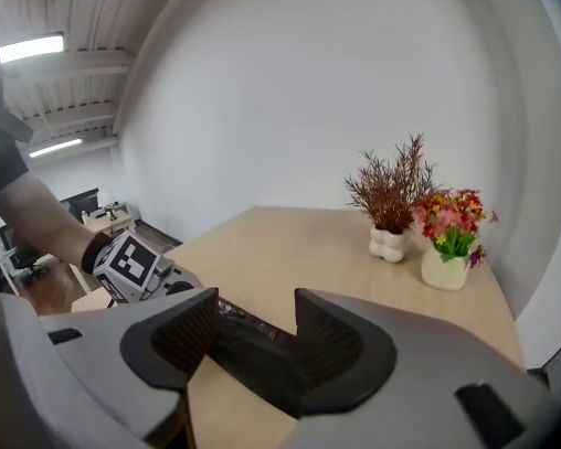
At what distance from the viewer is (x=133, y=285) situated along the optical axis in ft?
0.518

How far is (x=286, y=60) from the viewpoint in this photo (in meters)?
0.573

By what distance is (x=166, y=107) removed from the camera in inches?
44.63

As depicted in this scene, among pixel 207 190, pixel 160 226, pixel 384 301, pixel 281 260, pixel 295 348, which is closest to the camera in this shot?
pixel 295 348

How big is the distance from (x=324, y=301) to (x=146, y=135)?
100.55 inches

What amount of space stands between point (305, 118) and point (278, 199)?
1.505 feet

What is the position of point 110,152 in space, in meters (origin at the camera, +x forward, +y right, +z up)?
(2.646, -4.216, 1.698)

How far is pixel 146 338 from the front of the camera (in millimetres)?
44

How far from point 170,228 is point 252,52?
238.8 centimetres

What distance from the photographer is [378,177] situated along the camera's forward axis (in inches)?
14.12

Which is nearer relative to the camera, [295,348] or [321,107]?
[295,348]

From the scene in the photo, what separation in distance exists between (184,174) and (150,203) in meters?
1.525

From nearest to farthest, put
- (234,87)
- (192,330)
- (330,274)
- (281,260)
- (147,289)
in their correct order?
(192,330) < (147,289) < (330,274) < (281,260) < (234,87)

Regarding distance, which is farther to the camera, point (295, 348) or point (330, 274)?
point (330, 274)

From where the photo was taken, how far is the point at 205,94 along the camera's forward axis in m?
0.870

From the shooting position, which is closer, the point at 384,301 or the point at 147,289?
the point at 147,289

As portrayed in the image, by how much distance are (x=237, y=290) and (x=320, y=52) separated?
37.47 inches

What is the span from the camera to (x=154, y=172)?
1774 mm

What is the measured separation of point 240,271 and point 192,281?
20.1 cm

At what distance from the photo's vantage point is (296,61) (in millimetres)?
561

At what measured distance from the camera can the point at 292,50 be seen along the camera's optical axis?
1.762ft

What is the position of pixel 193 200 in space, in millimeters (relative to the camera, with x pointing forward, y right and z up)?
(1471, -843, 225)

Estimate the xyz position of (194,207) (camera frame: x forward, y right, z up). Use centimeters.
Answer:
(152.4, -85.5, 15.3)
